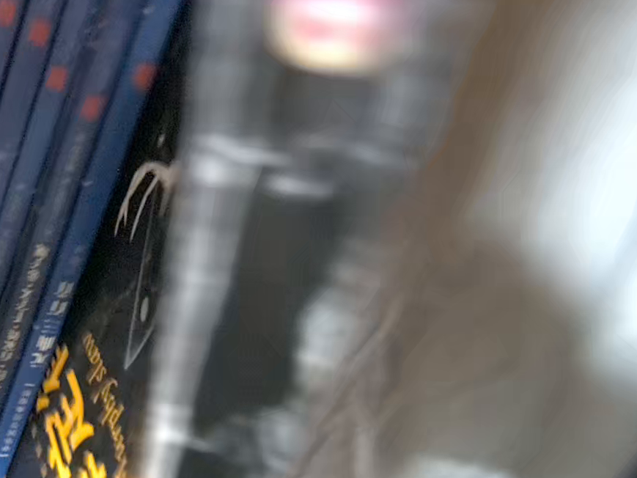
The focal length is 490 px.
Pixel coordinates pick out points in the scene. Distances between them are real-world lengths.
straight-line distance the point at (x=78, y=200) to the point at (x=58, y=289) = 1.1 inches
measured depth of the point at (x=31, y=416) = 5.6 inches
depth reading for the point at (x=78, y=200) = 5.2 inches
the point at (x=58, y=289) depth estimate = 5.4 inches
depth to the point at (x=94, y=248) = 5.3 inches
